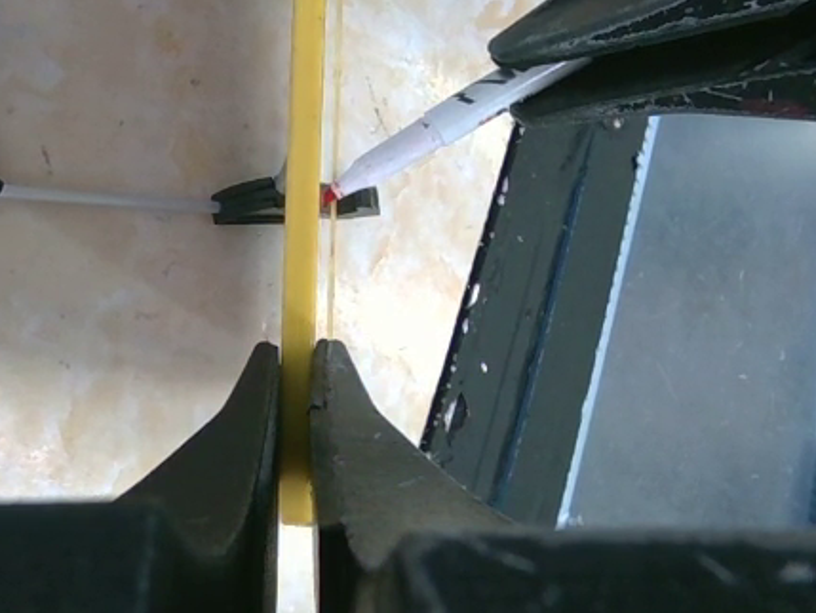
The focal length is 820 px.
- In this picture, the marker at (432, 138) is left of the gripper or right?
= right
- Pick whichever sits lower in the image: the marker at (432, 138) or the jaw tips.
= the jaw tips
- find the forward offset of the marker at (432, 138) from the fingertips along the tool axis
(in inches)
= 2.8
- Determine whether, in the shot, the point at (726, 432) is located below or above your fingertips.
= below
